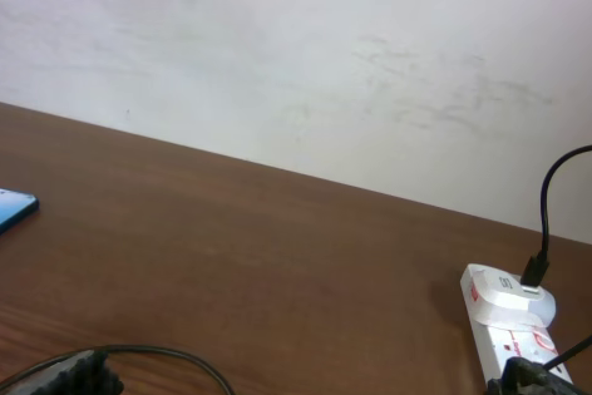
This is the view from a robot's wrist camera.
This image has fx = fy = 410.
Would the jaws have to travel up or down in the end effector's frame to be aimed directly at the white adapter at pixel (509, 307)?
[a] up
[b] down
[b] down

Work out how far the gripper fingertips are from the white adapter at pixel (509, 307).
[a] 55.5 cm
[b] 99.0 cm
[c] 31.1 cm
[c] 31.1 cm

